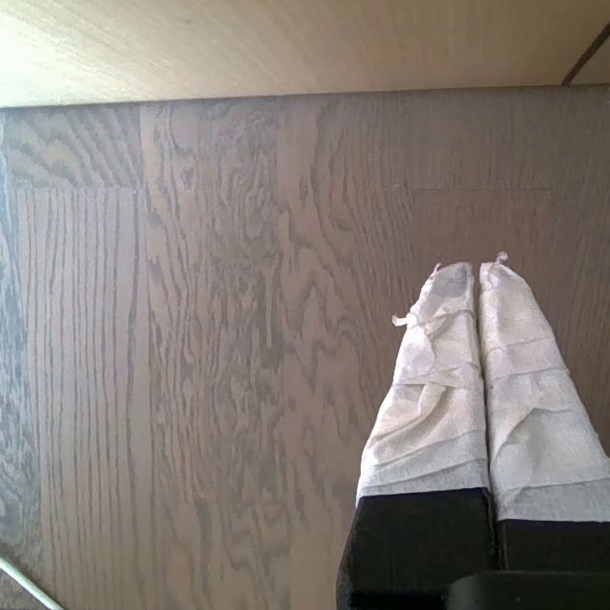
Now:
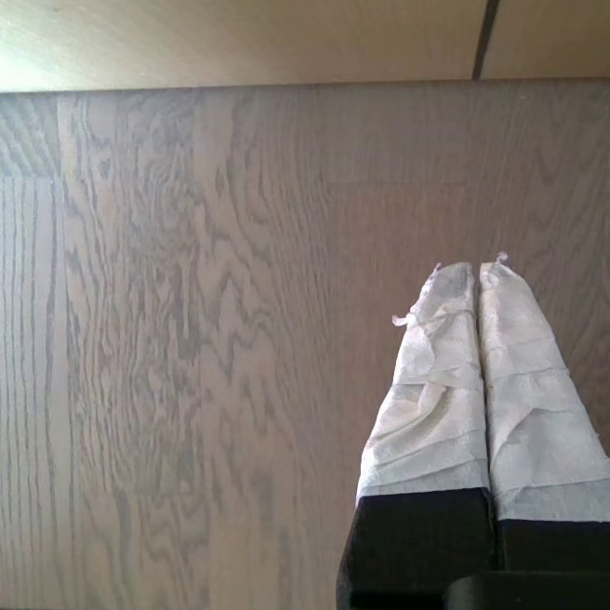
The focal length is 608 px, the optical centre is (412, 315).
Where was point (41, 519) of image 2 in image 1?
[121, 529]
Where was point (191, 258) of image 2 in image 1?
[274, 267]
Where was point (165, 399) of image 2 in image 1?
[247, 408]
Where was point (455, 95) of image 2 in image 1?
[541, 100]
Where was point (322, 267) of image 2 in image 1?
[406, 274]
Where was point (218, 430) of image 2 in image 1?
[301, 438]
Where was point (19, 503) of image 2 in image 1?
[100, 513]
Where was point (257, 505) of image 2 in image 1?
[339, 513]
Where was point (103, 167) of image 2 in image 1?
[186, 176]
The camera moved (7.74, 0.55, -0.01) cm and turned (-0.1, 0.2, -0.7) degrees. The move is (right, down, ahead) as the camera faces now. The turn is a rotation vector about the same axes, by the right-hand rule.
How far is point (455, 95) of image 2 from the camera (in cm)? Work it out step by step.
In image 1: (541, 100)
Lens distortion: small
With the camera's turn undone = (541, 100) rotated by (0.1, -0.2, 0.7) degrees = (541, 101)
Disparity in x = 541 − 455 = 86 px
Pixels from centre = 541 − 412 = 129 px
Depth = (focal length × move right − pixels from centre × move ahead) ÷ disparity = (608 × 7.74 − 129 × (-0.01)) ÷ 86 = (4705.92 − (-1.29)) ÷ 86 = 4707.21 ÷ 86 = 54.7 cm
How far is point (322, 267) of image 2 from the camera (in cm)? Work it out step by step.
In image 1: (406, 274)
Lens distortion: small
With the camera's turn undone = (406, 274) rotated by (0.1, -0.2, 0.7) degrees = (404, 273)
Disparity in x = 404 − 322 = 82 px
Pixels from centre = 404 − 412 = -8 px
Depth = (focal length × move right − pixels from centre × move ahead) ÷ disparity = (608 × 7.74 − (-8) × (-0.01)) ÷ 82 = (4705.92 − 0.08) ÷ 82 = 4705.84 ÷ 82 = 57.4 cm
